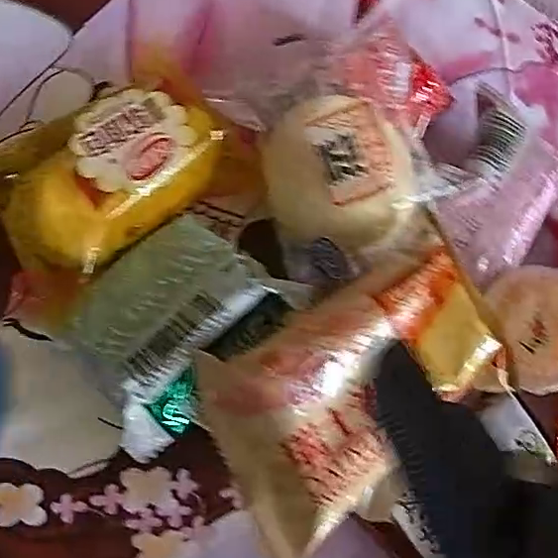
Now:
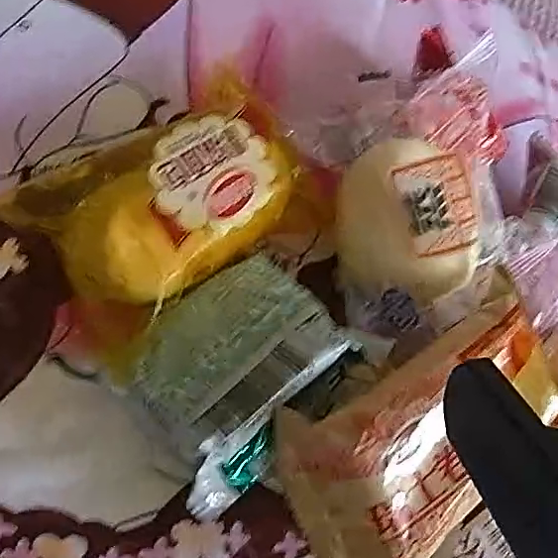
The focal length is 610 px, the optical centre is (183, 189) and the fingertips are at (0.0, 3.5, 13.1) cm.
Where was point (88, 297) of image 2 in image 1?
[30, 264]
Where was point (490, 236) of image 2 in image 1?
[415, 182]
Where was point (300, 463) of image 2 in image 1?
[216, 401]
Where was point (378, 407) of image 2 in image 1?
[286, 346]
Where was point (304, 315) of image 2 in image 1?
[222, 265]
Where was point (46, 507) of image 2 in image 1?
[3, 458]
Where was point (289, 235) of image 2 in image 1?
[228, 197]
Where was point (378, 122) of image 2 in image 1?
[300, 82]
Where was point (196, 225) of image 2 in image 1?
[114, 187]
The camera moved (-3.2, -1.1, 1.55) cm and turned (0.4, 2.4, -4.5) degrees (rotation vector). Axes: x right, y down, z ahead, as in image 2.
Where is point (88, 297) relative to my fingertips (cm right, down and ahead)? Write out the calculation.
In image 1: (30, 264)
Lens distortion: small
Without the rotation = (30, 264) rotated by (-0.4, -2.4, 4.5) degrees = (-3, 256)
Shift in x = -3 - 88 = -91 px
Pixels from centre = -3 - 183 = -186 px
Depth = (focal length * move right - pixels from centre * move ahead) / shift = (610 * (-3.2) - (-186) * 1.55) / (-91) = (-1952 - (-288.3)) / (-91) = -1663.7 / (-91) = 18.3 cm
Right of the camera = (x - centre x) * depth / focal length = (88 - 183) * 18.3 / 610 = -2.9 cm
Down from the camera = (y - centre y) * depth / focal length = (297 - 189) * 18.3 / 610 = 3.2 cm
From the fingertips = (right, down, depth) - fingertips = (-2.9, 3.2, 18.3) - (0.0, 3.5, 13.1) = (-2.9, -0.3, 5.2) cm
Is that point where the fingertips would close? no
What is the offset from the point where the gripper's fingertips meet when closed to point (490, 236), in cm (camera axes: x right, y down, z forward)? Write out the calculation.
In image 1: (415, 182)
Lens distortion: too large to triangulate
Depth ≈ 17.8 cm
Right of the camera ≈ 9.9 cm
Down from the camera ≈ 1.5 cm
From the fingertips = (right, down, depth) - fingertips = (9.9, 1.5, 17.8) - (0.0, 3.5, 13.1) = (9.9, -2.0, 4.7) cm
Is that point where the fingertips would close? no
